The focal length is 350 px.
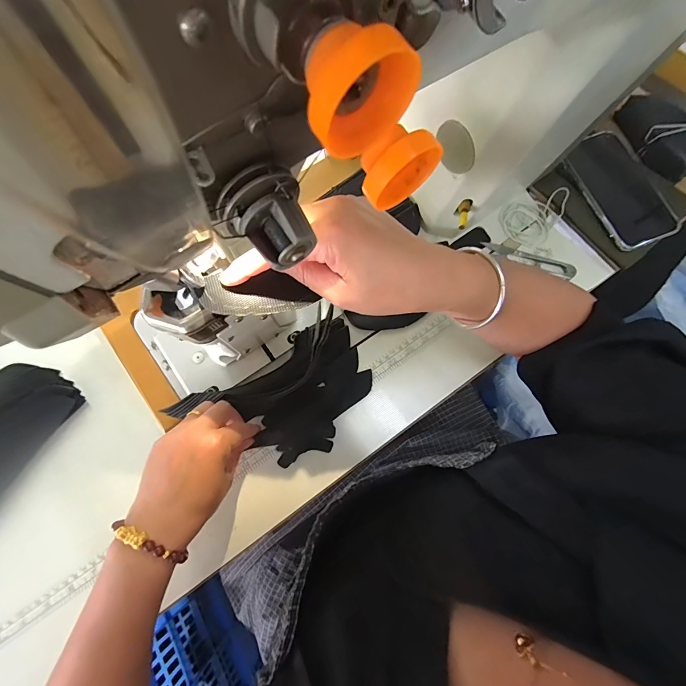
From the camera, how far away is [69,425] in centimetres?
40.3

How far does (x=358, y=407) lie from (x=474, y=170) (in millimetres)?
267

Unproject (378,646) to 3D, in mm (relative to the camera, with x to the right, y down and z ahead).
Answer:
(22, 185, 214)

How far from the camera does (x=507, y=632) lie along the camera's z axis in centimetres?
18.7

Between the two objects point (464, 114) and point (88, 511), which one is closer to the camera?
point (464, 114)

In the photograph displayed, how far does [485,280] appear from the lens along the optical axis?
25.6 cm

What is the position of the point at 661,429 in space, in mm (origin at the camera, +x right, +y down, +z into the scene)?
(201, 54, 222)

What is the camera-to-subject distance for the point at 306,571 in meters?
0.261

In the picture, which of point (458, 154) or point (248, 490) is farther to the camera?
point (248, 490)

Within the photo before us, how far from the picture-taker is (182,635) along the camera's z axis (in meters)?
0.619

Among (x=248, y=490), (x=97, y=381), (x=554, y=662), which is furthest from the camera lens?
(x=97, y=381)

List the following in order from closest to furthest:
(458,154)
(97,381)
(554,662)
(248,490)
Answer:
1. (554,662)
2. (458,154)
3. (248,490)
4. (97,381)

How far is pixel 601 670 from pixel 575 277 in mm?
402

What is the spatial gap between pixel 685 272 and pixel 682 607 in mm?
690

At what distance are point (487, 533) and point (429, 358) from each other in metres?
0.212

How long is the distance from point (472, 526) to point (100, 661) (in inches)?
10.64

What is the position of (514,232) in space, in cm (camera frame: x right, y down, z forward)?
(22.5, -14.5, 46.1)

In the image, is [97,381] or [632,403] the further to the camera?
[97,381]

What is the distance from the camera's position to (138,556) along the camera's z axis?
263 millimetres

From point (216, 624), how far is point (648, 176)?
1039 mm

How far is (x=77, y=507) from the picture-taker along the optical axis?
39.3 cm

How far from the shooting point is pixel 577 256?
44.4 cm

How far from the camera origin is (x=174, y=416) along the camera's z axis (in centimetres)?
38.3
